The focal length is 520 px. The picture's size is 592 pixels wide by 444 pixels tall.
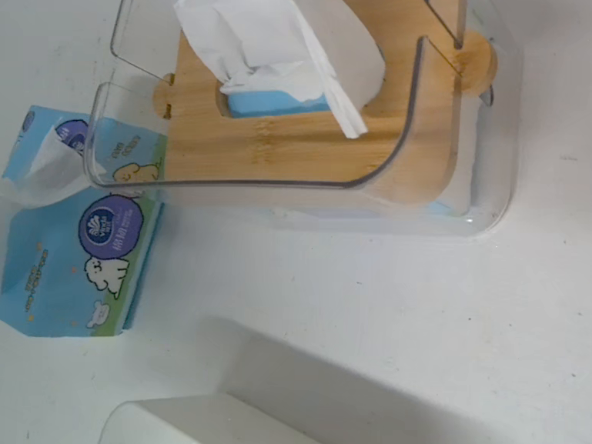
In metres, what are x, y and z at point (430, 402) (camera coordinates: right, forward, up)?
(0.069, 0.261, -0.086)

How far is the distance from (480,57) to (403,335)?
0.481ft

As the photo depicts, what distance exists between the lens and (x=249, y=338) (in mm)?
352

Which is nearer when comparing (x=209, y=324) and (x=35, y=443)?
(x=209, y=324)

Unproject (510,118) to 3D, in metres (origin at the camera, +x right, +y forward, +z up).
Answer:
(0.111, 0.253, 0.051)

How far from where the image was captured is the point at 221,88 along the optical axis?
0.975 ft

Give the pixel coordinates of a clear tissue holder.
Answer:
[288,139]

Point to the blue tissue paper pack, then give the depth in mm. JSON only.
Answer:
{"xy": [80, 235], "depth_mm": 394}

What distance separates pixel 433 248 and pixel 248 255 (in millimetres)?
136

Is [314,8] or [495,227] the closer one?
[314,8]

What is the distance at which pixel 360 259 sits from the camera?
30.6 centimetres

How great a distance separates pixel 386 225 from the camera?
298 millimetres

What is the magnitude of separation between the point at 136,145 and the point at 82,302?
5.19 inches

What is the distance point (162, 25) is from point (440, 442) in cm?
25.3

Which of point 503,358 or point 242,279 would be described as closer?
point 503,358

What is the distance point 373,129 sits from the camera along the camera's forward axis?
22.2cm

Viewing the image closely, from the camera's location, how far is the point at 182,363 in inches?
15.24

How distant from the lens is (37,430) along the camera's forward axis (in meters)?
0.475

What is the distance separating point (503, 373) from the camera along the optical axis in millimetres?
237
